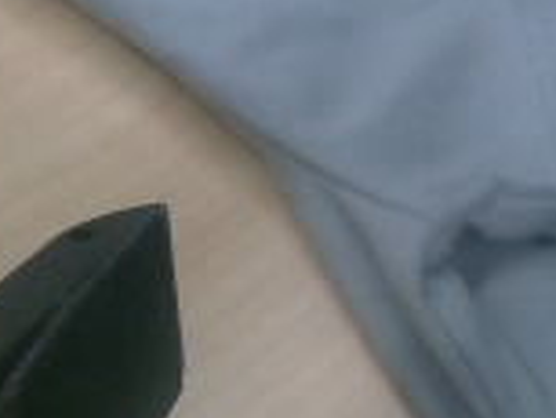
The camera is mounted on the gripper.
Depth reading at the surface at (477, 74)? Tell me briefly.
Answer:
About 188 millimeters from the camera.
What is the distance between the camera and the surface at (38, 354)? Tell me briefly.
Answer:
Depth: 72 millimeters.
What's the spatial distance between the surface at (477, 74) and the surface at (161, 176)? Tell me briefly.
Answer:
About 79 millimeters.
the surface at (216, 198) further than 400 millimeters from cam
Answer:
No.
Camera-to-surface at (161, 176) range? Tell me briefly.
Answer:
It's 189 millimeters away.
